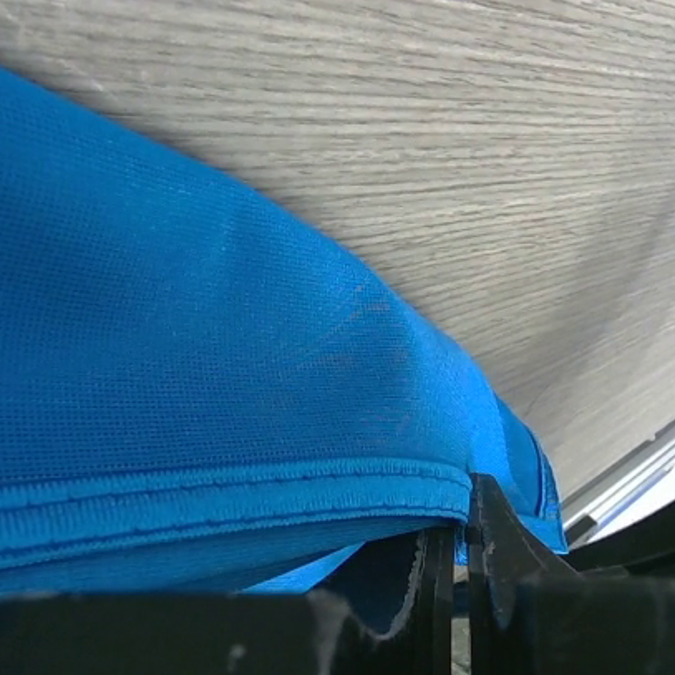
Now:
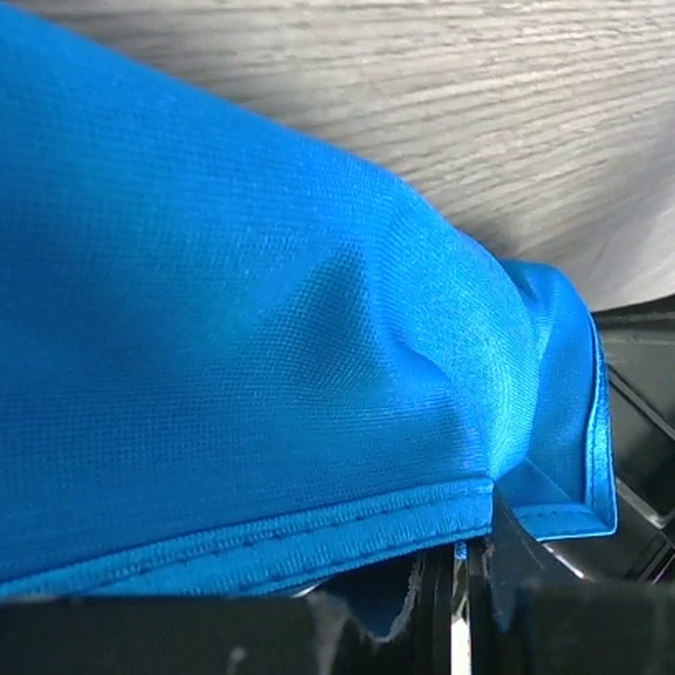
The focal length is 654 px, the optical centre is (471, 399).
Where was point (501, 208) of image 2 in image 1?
hidden
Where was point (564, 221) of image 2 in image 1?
hidden
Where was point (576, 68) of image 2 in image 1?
[493, 273]
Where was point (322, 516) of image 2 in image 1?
moved
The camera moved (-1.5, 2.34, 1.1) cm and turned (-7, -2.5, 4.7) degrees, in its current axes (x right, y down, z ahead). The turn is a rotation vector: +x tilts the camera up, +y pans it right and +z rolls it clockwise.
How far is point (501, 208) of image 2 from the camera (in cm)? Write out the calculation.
In image 1: hidden, so can't triangulate
Depth by eye ~ 15.9 cm
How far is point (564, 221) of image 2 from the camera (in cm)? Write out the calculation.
In image 1: hidden, so can't triangulate
Depth by eye ~ 19.2 cm
